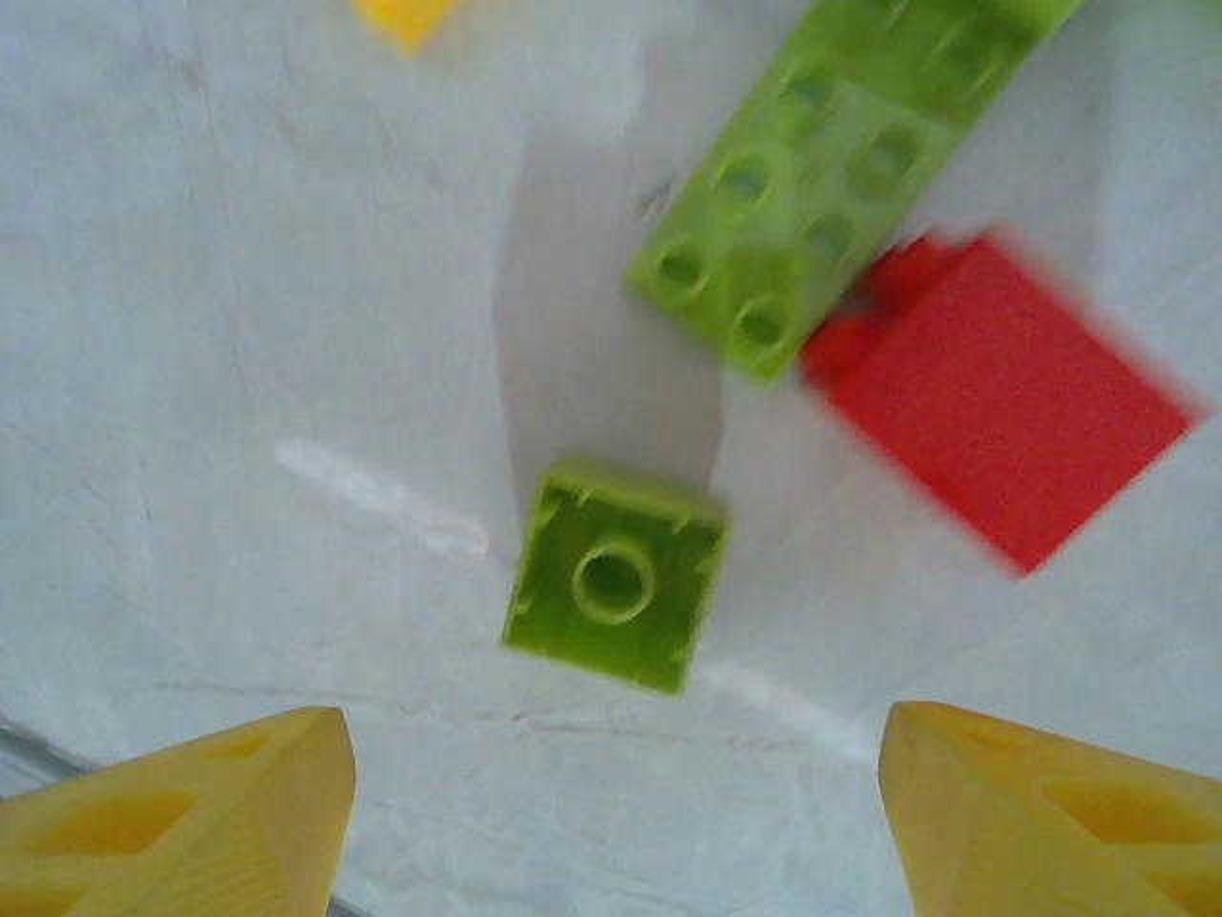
In the picture, if the lime square brick at 617,574 slid a little to the left, would the sideways gap between the lime square brick at 617,574 and the blurred red brick at 991,400 widen? -> yes
If your gaze crosses the photo side to side and lands on the blurred red brick at 991,400 later than the lime square brick at 617,574, which edge is it heading toward, left or right? -> right
After a horizontal flip of this frame, like a selfie preview, where would the green strip appear: left or right? -> left
Would cropping away the left half of the photo leave the green strip in it? -> yes
